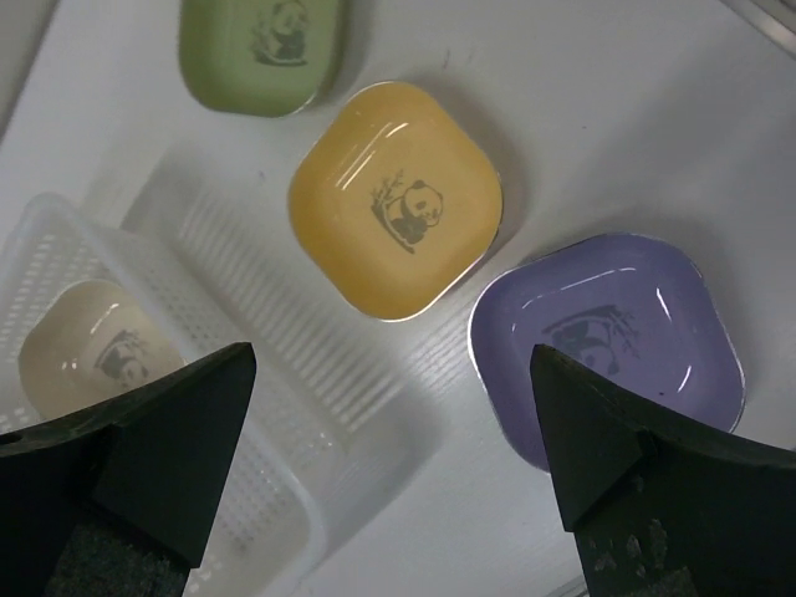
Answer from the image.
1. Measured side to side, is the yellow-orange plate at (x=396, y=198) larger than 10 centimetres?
yes
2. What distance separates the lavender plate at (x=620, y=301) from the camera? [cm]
It's 31.7 centimetres away.
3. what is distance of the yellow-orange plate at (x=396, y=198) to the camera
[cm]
Approximately 36.7 centimetres.
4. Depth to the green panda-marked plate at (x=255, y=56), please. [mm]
Estimated at 397 millimetres.
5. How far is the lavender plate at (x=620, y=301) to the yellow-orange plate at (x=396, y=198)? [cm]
17.3 centimetres or so.
